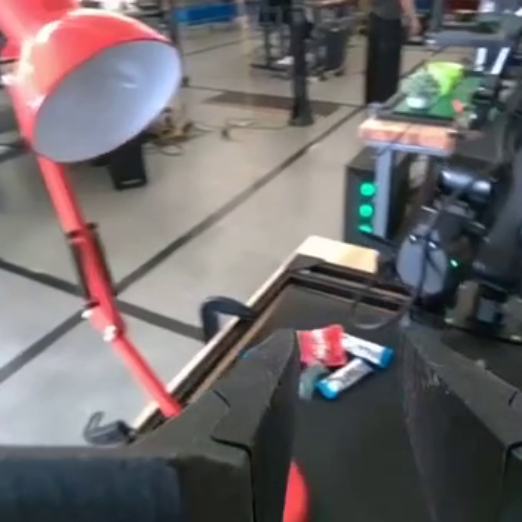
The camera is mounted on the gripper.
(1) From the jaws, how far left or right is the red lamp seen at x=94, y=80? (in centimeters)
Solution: left by 15.8 cm
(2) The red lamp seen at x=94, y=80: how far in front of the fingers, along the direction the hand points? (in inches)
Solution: ~9.9 in
